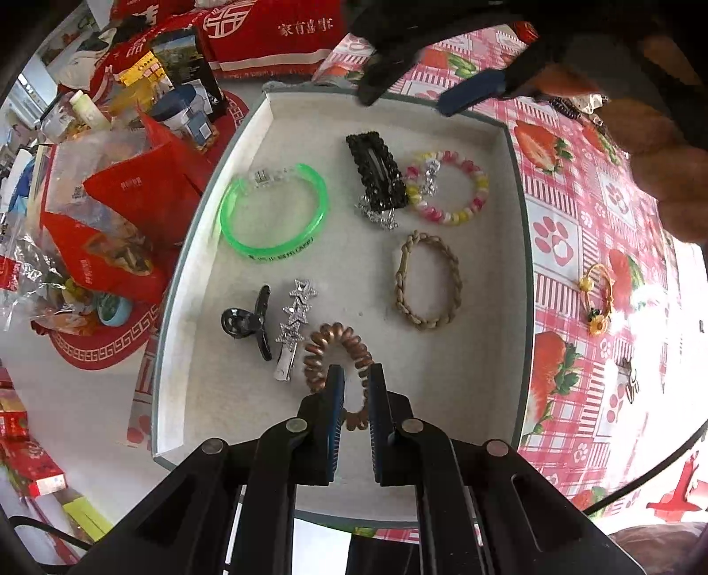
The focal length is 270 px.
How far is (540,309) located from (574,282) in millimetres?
51

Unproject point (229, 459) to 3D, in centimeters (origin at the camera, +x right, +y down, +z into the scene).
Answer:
(-3.8, 4.7, 6.5)

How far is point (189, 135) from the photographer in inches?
14.51

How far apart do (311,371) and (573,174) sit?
0.321m

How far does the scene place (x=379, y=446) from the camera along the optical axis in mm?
74

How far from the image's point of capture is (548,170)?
20.2 cm

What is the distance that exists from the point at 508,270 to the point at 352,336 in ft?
0.369

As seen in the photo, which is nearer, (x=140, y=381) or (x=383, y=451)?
(x=383, y=451)

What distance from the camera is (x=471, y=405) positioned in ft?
0.503

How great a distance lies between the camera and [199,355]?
0.157 metres

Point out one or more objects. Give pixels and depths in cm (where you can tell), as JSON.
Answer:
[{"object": "copper spiral hair tie", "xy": [339, 354]}, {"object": "whole green bangle", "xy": [275, 210]}, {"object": "pastel bead bracelet", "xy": [447, 188]}, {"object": "braided tan band", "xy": [428, 281]}, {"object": "yellow hair tie", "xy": [598, 301]}, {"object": "star clip", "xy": [295, 327], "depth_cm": 15.7}]

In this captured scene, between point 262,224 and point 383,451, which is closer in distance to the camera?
point 383,451

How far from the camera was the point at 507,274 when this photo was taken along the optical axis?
0.163 meters

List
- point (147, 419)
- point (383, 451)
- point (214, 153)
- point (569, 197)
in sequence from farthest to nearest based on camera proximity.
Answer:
point (214, 153), point (569, 197), point (147, 419), point (383, 451)

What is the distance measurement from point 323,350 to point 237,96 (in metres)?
0.684

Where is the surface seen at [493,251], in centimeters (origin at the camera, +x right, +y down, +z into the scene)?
(9.7, -3.7, 17.4)

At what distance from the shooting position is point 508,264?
0.536ft

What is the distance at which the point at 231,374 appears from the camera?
0.508 ft
